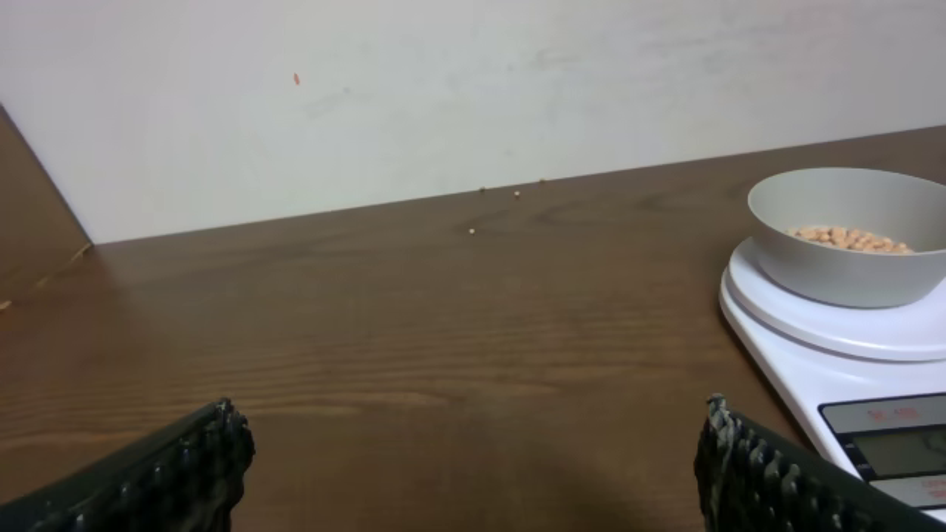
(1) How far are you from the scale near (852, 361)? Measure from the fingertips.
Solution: about 27.5 centimetres
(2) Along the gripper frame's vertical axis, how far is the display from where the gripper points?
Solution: 10.7 centimetres down
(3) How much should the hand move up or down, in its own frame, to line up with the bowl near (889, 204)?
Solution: 3.2 centimetres down
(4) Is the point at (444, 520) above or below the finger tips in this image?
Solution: below
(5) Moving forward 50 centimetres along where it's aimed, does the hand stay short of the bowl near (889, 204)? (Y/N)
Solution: N
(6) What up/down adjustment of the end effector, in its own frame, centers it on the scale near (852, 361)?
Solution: 9.4 centimetres down
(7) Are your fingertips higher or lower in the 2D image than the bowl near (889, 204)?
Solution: lower
